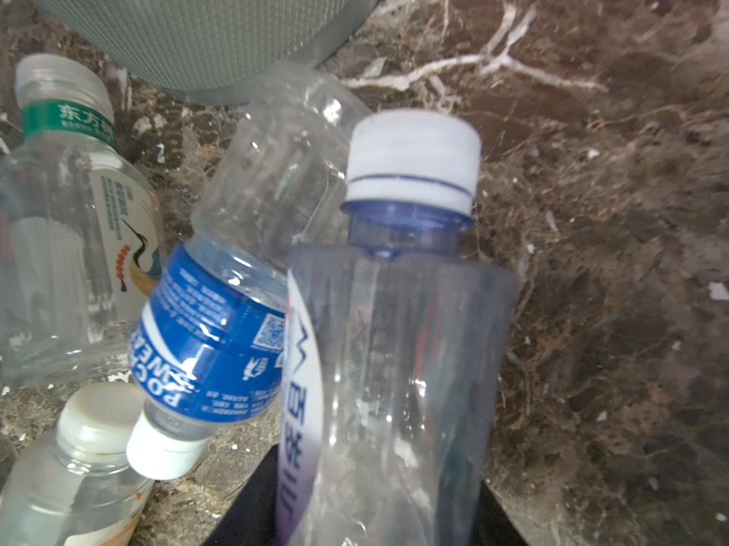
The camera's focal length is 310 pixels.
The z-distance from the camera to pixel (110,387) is 0.155 m.
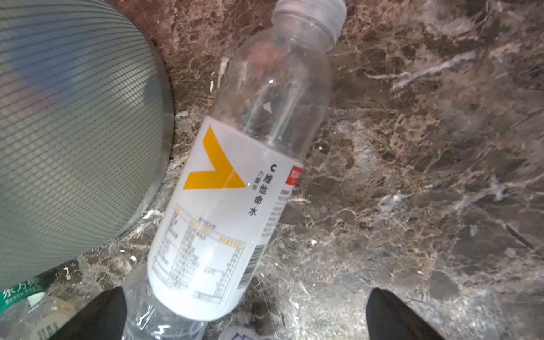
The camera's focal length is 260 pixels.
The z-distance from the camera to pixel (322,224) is 0.191 m.
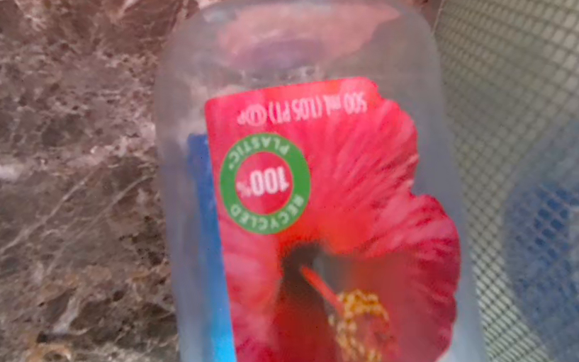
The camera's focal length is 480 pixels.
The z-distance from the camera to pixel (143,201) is 0.141 m.
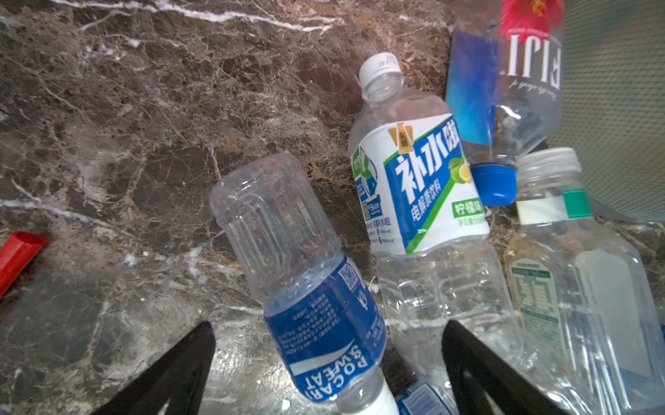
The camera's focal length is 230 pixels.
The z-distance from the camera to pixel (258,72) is 0.199 m.
